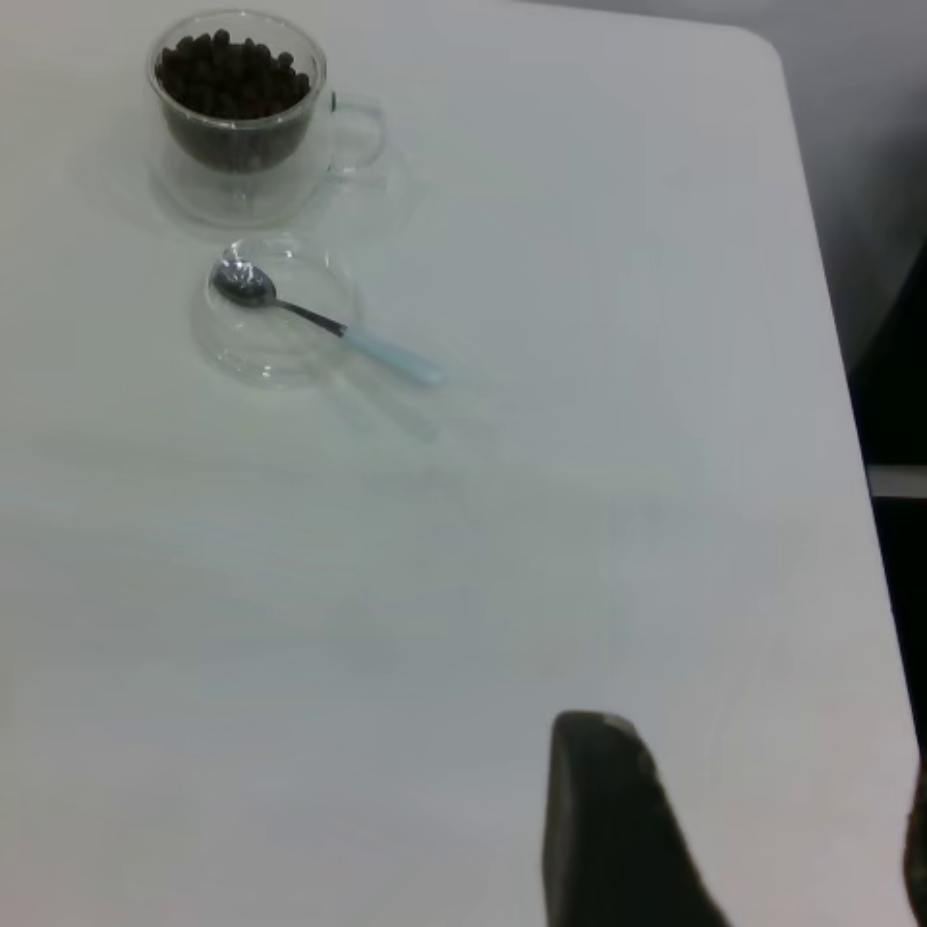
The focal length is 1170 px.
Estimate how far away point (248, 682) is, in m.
0.49
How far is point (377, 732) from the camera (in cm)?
47.8
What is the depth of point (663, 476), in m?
0.55
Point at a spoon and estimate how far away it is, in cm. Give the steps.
Location: (240, 280)
Edges: (214, 269), (440, 382)
Apparent size = sqrt((440 - 214)**2 + (382 - 269)**2) = 253 px
Physical size ~ 12.9 cm
Distance = focal length * physical size / apparent size = 1170 * 12.9 / 253 = 59.7 cm
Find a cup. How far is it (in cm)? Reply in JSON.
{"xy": [232, 172], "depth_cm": 59.6}
